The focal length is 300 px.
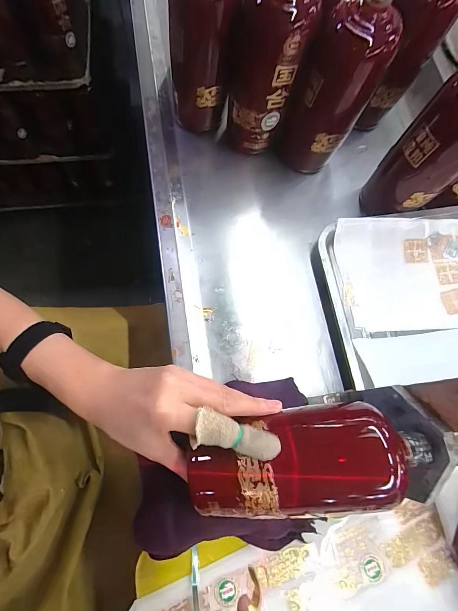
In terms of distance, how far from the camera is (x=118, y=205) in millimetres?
1110

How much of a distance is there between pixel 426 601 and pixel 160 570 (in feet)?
0.887

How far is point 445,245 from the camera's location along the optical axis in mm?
452

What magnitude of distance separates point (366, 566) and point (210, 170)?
0.528 m

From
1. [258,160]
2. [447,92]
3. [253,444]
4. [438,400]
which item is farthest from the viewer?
[258,160]

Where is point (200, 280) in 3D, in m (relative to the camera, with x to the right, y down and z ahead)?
(-0.041, -0.029, 0.396)

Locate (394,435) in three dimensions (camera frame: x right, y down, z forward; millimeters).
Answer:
(132, 107, 247)

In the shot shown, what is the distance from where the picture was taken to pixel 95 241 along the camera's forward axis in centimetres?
118.6

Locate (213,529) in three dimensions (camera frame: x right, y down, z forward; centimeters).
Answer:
(-1.5, 21.0, 26.1)

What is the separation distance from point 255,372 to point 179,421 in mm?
162

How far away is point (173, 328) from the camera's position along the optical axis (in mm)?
362

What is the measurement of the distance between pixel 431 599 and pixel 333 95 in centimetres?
58.5

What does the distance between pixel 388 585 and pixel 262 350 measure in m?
0.270

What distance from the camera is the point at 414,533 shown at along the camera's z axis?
31.8 centimetres

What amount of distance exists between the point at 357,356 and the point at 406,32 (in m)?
0.406

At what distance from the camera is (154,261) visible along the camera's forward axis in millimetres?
1251

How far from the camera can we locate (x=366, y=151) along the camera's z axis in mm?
534

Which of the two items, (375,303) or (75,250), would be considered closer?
(375,303)

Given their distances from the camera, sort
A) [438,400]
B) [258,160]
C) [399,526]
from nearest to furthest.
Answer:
[438,400] < [399,526] < [258,160]

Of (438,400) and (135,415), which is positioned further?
(438,400)

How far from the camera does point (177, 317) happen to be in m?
0.368

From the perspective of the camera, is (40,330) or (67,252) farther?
(67,252)

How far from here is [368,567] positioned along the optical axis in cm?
29.8
